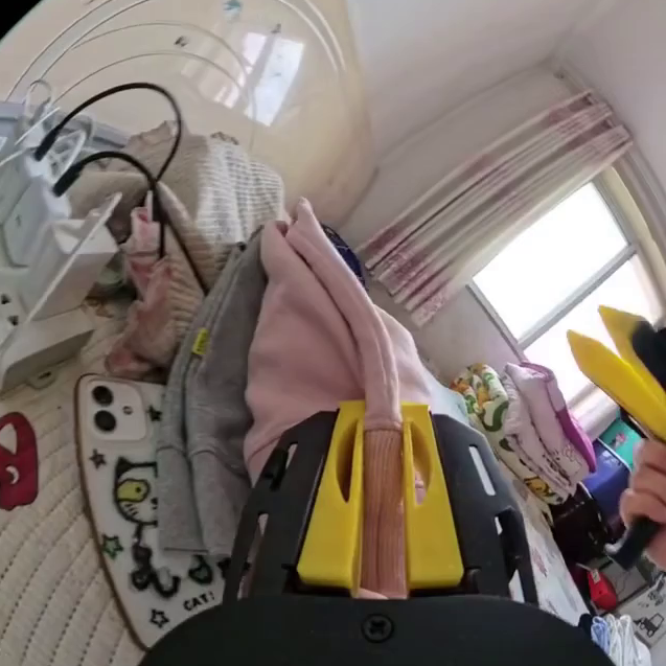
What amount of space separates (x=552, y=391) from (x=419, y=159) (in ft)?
6.16

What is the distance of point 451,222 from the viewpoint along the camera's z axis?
1947 mm

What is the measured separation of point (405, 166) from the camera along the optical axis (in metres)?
2.06

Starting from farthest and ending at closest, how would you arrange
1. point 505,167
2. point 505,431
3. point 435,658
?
point 505,167 > point 505,431 > point 435,658

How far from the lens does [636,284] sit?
192.2cm

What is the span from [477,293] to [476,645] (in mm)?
2355

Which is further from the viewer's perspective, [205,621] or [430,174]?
[430,174]

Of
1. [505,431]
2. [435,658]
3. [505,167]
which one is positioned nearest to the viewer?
[435,658]

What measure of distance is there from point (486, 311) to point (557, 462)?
1.22 metres

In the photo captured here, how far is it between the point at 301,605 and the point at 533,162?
8.324 feet

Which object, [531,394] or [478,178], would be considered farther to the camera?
[478,178]

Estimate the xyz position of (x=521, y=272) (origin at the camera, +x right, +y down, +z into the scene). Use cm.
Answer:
(156.1, -59.0, 218.3)

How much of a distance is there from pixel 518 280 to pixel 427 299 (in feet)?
2.98

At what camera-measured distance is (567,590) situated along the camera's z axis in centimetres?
70.8

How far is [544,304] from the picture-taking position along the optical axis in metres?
2.19

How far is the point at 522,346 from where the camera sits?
2.25 meters

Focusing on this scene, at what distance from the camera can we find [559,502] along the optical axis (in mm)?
1361

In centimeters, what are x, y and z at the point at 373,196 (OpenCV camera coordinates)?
(27.4, -105.4, 215.7)

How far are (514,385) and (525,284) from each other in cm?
115.0

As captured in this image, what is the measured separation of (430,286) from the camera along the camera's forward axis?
6.811ft

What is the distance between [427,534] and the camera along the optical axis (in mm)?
58

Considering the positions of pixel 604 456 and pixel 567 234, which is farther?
pixel 567 234

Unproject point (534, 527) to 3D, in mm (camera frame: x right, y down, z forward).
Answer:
(1027, 967, 1041)
